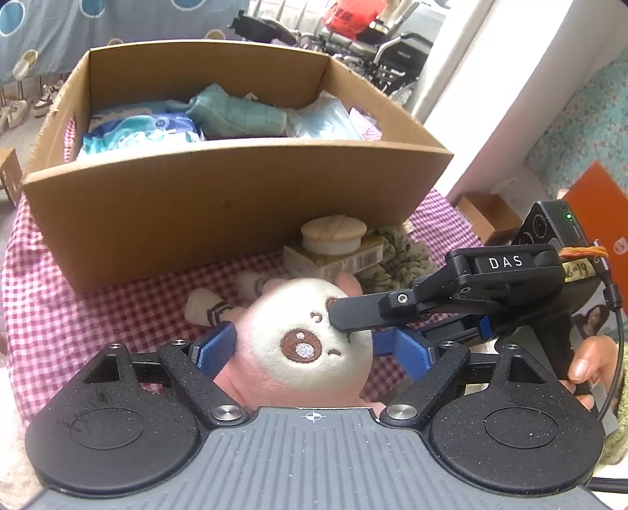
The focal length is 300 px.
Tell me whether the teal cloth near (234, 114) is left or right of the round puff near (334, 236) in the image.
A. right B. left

B

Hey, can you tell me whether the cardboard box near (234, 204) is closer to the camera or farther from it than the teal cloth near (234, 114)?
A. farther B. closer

B

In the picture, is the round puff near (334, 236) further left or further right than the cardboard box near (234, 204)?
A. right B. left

A

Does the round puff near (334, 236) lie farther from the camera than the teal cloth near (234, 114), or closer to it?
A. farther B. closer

B

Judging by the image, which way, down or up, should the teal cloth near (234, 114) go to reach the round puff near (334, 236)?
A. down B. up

A

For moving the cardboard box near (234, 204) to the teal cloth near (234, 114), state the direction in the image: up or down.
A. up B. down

A

